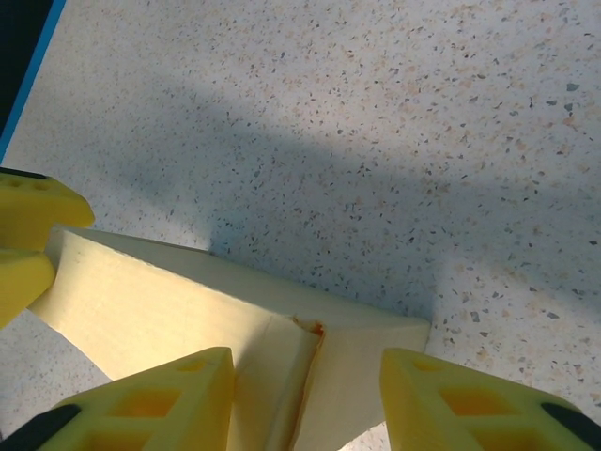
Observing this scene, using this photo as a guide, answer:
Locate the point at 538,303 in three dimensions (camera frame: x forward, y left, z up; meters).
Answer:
(0.147, -0.096, -0.030)

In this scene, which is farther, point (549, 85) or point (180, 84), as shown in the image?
point (180, 84)

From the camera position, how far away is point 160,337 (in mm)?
117

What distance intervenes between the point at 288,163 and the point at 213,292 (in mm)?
138

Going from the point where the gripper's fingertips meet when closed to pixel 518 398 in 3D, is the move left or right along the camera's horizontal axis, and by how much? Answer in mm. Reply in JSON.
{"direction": "right", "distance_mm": 37}

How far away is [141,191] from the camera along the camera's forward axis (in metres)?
0.314

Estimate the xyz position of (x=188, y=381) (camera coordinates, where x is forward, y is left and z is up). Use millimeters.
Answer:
(72, 22, -30)

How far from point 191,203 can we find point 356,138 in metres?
0.136

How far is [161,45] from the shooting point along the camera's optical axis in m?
0.339

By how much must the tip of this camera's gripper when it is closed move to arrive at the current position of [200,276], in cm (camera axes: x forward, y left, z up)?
(3.4, 3.6, 1.8)

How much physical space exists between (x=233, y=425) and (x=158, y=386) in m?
0.030

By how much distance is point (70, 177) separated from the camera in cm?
39.3

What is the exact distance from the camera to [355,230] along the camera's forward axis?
19.8 cm

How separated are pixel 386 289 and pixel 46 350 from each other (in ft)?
1.145

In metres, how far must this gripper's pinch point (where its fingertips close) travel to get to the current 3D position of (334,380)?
0.010

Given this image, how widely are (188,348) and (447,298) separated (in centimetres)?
11.5

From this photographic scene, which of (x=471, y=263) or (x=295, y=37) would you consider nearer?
(x=471, y=263)

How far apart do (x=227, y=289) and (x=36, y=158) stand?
1.544ft

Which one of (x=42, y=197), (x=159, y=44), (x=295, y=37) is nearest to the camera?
(x=42, y=197)

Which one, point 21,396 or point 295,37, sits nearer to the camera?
point 295,37

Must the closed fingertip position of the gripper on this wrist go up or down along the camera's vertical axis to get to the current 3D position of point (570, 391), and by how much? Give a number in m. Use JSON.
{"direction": "down", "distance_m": 0.026}

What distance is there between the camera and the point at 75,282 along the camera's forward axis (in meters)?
0.150

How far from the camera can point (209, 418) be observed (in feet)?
0.235

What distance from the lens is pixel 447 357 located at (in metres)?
0.162

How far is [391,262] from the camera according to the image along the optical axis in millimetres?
184

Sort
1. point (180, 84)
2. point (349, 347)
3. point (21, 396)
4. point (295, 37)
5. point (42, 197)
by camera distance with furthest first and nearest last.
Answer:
point (21, 396) > point (180, 84) > point (295, 37) > point (42, 197) > point (349, 347)

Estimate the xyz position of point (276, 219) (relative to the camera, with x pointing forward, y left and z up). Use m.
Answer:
(0.229, 0.016, 0.006)
